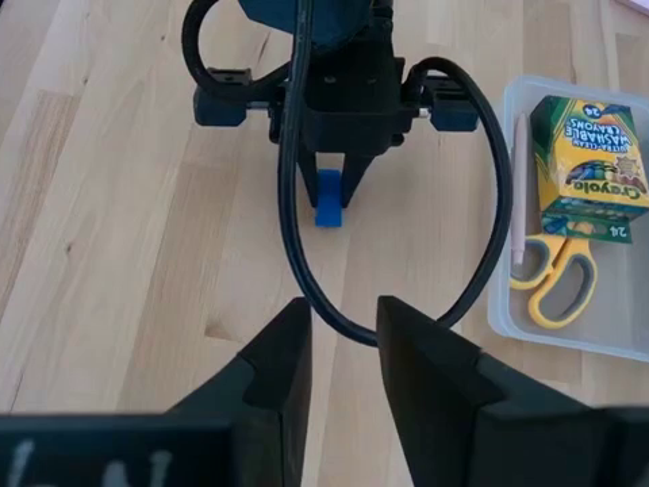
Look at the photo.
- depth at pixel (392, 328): 9.0 cm
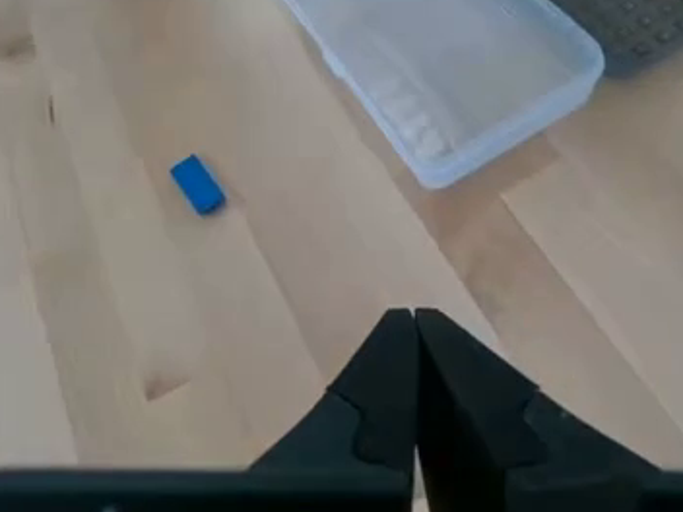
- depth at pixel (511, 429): 6.4 cm
